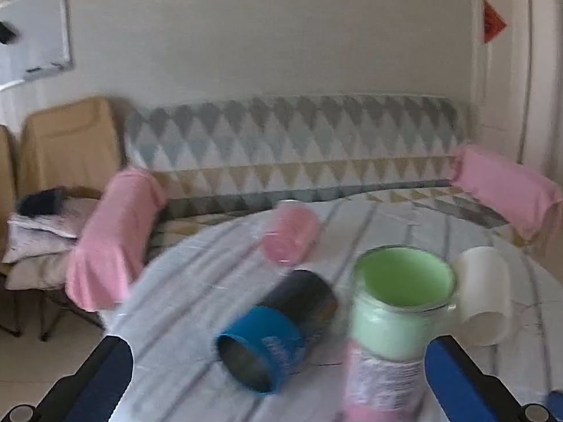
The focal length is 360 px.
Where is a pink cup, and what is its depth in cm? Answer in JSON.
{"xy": [291, 232], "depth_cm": 43.9}
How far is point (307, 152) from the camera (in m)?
1.441
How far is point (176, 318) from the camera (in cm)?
36.2
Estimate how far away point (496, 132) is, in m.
2.375
